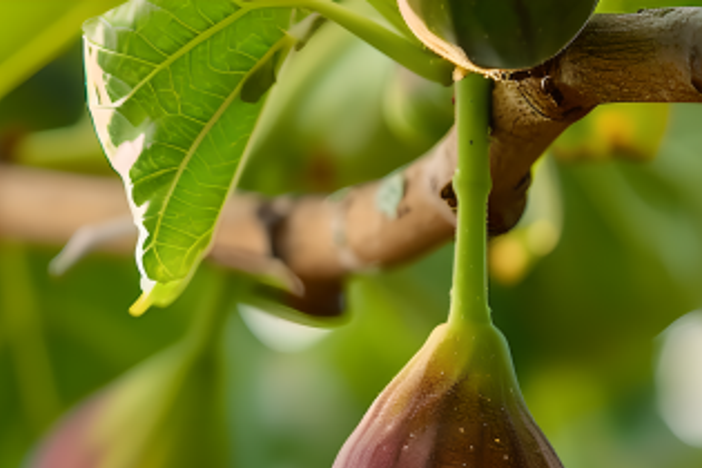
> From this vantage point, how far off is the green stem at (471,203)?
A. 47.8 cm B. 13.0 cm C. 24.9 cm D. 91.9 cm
C.
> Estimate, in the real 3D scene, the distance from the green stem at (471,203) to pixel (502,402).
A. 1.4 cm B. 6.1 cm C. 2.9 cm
C.
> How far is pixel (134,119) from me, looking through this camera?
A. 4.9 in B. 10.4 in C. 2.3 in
B.
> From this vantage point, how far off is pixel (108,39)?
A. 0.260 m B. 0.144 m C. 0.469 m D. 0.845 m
A.
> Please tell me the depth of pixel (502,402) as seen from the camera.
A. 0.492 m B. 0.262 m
B.
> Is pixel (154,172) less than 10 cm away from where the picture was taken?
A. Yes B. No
B.
